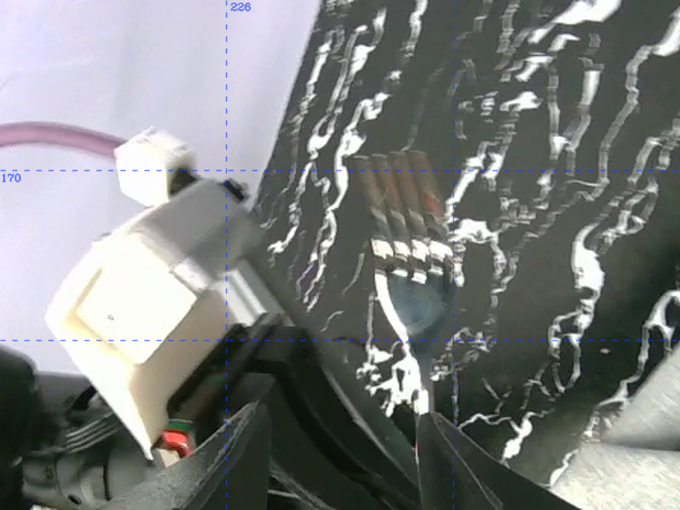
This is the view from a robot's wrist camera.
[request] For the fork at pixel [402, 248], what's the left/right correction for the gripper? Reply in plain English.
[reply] Roughly 1.7 inches to the right for the fork at pixel [402, 248].
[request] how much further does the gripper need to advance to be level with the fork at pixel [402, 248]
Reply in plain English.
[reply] Close to 9.4 inches.
